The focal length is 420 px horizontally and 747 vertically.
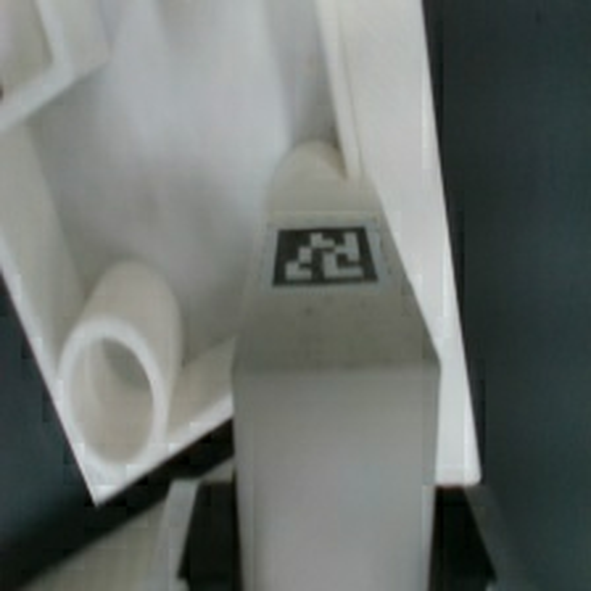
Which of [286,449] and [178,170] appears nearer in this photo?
[286,449]

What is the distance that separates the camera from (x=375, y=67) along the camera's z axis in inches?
4.31

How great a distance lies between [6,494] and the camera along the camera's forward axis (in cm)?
16.7

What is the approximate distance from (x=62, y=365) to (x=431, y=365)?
11.3 centimetres

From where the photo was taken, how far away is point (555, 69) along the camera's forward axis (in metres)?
0.140

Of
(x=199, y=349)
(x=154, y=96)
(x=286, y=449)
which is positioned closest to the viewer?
(x=286, y=449)

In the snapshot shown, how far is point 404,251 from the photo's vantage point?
0.122 metres

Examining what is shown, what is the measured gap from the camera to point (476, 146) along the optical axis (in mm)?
144

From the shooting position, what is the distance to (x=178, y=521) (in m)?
0.076

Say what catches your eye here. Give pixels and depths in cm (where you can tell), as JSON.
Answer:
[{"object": "round peg", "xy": [120, 375], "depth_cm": 15.3}, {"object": "white tagged post", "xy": [331, 317]}]

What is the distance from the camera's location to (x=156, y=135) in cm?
13.7

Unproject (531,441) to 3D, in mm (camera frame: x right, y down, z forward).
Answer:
(97, 36, 175)

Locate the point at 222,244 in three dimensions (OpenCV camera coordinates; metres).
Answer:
(-0.027, -0.009, 0.147)

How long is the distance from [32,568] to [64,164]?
103mm

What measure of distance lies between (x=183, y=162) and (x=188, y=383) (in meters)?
0.044

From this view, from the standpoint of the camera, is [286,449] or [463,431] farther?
[463,431]

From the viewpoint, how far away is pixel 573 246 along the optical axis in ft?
0.509
